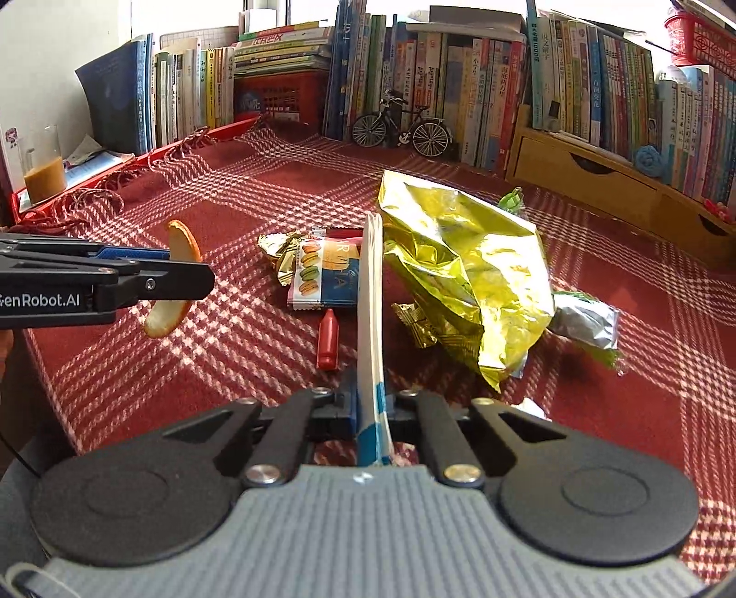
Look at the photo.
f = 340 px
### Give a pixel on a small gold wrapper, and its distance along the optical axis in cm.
(281,253), 26.4 cm

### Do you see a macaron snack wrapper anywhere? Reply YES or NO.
YES

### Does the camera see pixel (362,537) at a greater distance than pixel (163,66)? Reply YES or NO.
NO

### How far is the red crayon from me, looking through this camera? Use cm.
20.6

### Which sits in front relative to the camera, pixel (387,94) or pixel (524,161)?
pixel (524,161)

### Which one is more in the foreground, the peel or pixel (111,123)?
peel

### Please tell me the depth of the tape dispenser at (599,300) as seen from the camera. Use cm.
tape dispenser not visible

